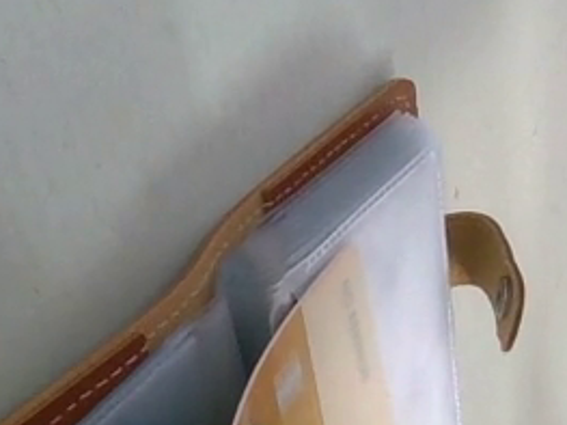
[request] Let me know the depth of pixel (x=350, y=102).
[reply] 19.6cm
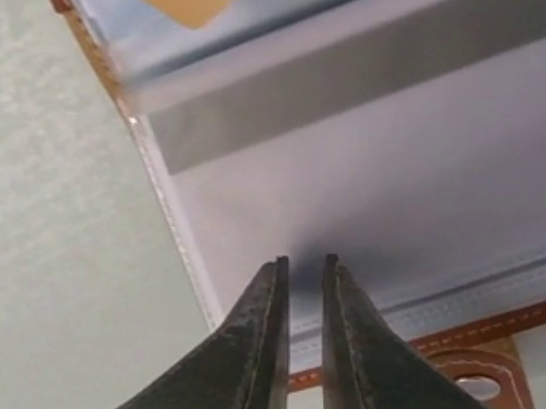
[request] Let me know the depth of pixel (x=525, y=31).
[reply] 13.8cm
